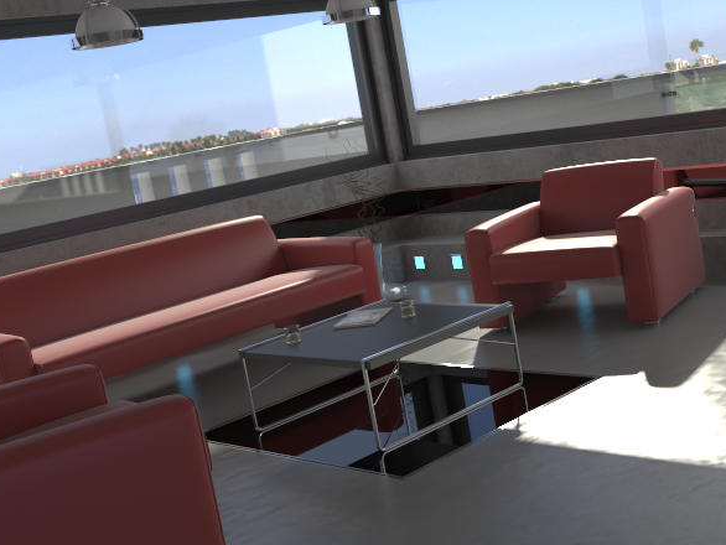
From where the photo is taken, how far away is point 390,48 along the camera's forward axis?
31.3 feet

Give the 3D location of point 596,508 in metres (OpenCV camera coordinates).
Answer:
(0.83, 0.84, 3.86)

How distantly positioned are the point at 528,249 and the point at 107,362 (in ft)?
8.13

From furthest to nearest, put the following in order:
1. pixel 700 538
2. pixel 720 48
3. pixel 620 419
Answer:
pixel 720 48 > pixel 620 419 > pixel 700 538

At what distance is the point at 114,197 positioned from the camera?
804 centimetres

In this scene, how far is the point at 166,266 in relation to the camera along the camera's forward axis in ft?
23.5

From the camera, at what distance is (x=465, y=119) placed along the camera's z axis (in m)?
9.18

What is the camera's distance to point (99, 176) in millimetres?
7959

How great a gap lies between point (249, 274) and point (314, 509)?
10.9 feet

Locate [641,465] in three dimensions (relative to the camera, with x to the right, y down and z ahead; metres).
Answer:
(1.07, 0.74, 4.18)

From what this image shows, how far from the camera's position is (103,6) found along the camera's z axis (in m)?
6.00

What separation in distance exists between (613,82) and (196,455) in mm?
5271

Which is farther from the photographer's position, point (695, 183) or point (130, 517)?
point (695, 183)

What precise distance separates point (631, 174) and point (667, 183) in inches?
33.9

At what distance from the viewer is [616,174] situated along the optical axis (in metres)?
6.96

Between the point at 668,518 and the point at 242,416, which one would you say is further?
the point at 242,416

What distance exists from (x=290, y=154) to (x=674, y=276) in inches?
148

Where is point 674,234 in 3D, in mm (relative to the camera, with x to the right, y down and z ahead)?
(1863, -226, 6460)

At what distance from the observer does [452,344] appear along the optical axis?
670 cm

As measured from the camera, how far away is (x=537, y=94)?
28.1ft

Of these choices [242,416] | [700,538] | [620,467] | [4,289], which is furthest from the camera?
[4,289]

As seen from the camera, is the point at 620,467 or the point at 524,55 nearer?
the point at 620,467

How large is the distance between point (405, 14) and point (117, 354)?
4.64 meters
